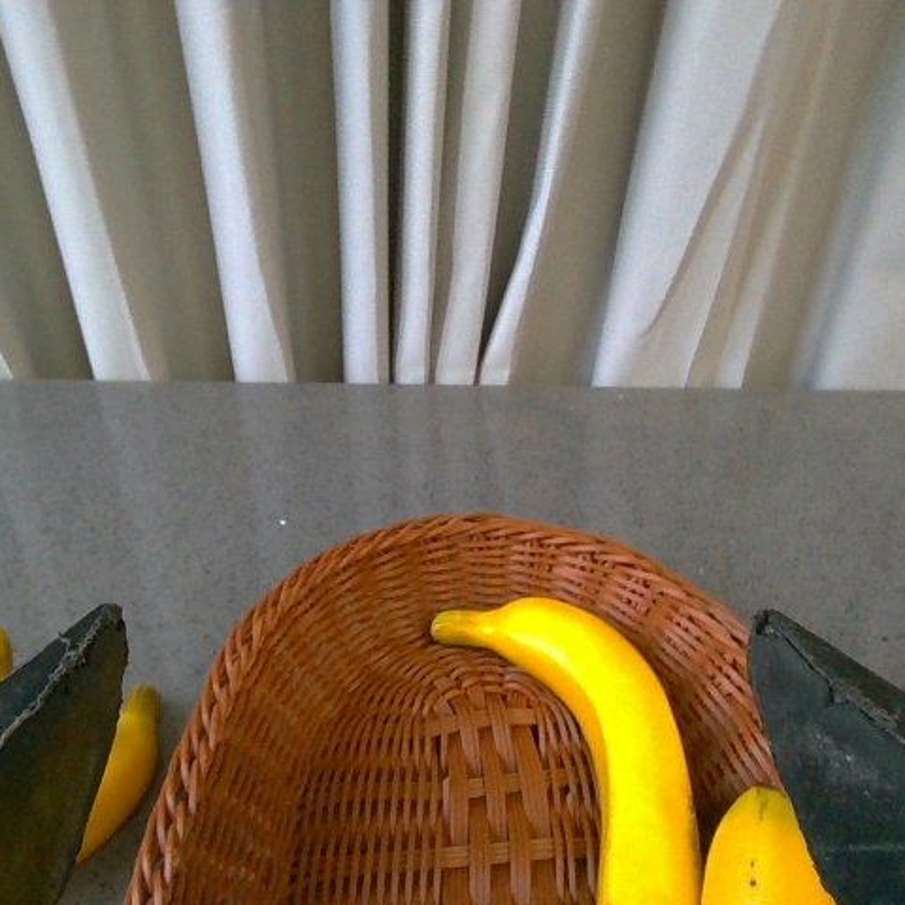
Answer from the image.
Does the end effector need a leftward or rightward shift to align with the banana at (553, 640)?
Right
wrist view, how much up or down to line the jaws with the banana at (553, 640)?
Down 17.4 cm
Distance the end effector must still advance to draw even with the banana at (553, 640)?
18.1 cm
